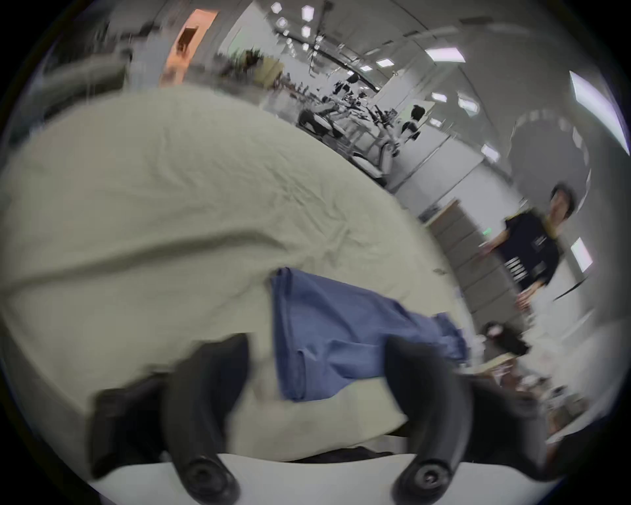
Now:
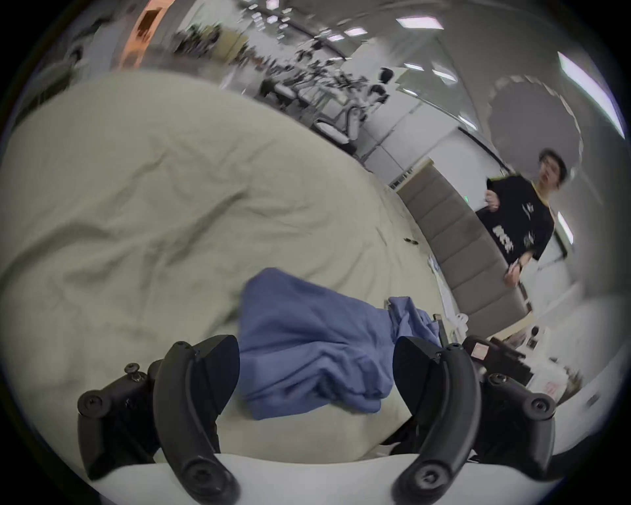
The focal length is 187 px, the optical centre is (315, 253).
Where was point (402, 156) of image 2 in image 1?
[430, 189]
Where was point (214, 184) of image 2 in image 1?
[331, 218]
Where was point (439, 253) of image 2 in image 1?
[463, 282]
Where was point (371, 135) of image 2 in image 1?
[401, 169]
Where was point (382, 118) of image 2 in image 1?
[412, 152]
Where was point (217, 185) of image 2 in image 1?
[333, 220]
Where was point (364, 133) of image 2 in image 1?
[395, 167]
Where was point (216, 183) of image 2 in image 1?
[332, 218]
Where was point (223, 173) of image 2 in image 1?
[332, 210]
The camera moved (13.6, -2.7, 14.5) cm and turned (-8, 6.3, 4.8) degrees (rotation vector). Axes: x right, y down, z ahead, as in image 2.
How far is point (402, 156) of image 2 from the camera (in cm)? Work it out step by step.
Same point in image 1: (430, 189)
Lens distortion: too large to triangulate
Depth ≈ 255.5 cm
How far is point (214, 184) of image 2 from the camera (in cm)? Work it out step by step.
Same point in image 1: (331, 218)
Lens distortion: too large to triangulate
Depth ≈ 24.7 cm
